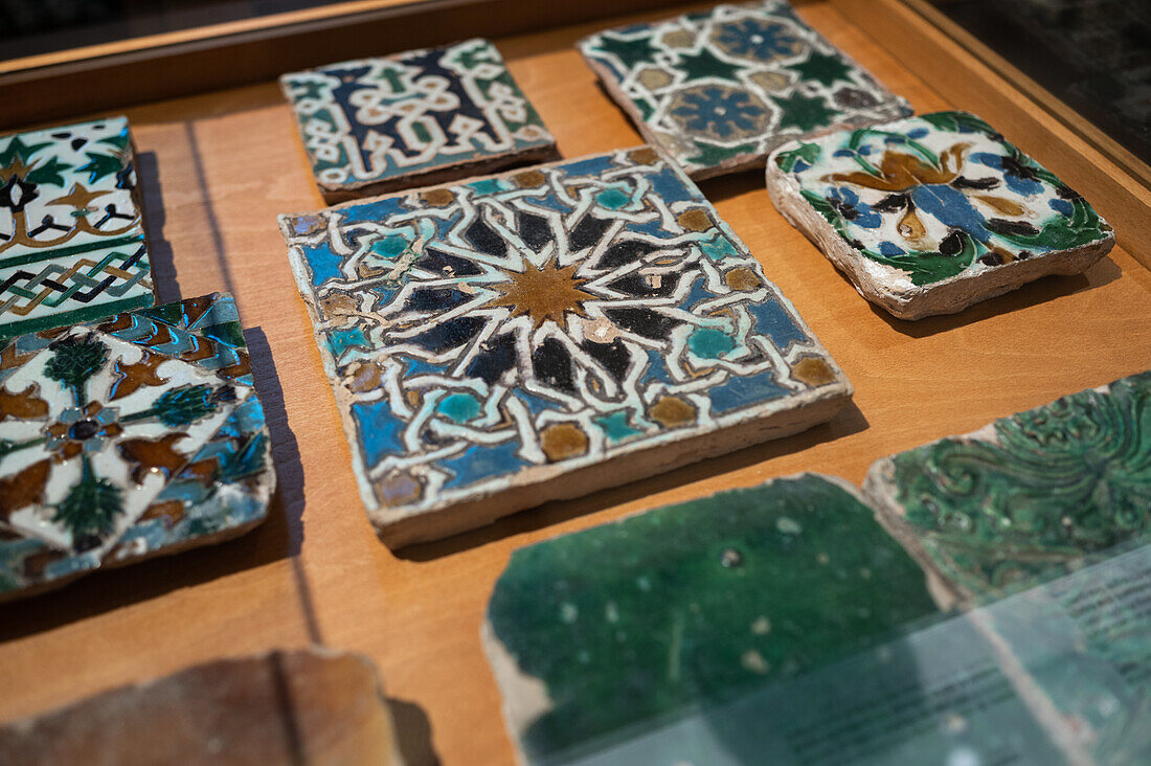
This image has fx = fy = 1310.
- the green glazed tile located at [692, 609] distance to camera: 41.8 centimeters
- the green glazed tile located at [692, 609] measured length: 13.5 centimeters
